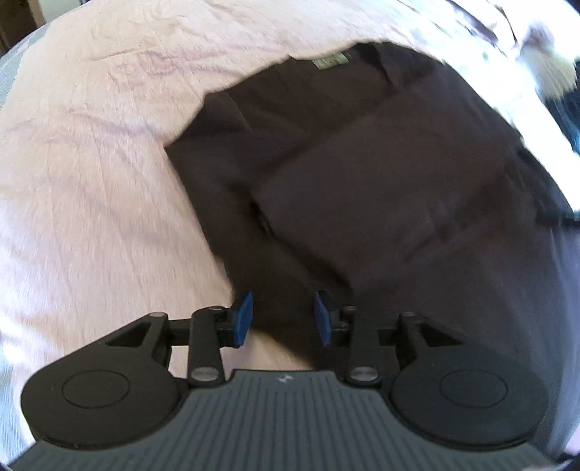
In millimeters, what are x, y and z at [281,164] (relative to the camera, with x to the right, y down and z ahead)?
(-4, -66, 229)

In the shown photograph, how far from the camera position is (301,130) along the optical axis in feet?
0.824

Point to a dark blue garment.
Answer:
(566, 120)

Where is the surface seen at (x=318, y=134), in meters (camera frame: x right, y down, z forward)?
(0.031, -0.104, 0.251)

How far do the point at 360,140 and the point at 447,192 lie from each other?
0.098 m

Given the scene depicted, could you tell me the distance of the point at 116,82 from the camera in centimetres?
27.4

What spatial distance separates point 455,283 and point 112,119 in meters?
0.390

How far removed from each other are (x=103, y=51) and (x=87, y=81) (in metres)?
0.098

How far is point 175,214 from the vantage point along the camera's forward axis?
0.712 feet

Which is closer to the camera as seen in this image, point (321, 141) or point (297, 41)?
point (321, 141)

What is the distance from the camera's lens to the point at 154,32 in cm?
33.5

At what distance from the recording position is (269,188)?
0.694 ft

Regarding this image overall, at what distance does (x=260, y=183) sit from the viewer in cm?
21.6

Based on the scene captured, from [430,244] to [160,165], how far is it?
9.84 inches

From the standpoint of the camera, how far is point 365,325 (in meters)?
0.093

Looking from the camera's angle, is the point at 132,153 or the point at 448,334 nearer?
the point at 448,334

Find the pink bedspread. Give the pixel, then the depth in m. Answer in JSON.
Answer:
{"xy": [90, 181], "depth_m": 0.219}

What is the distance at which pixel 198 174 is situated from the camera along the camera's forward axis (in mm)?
223

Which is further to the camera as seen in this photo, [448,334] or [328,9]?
[328,9]
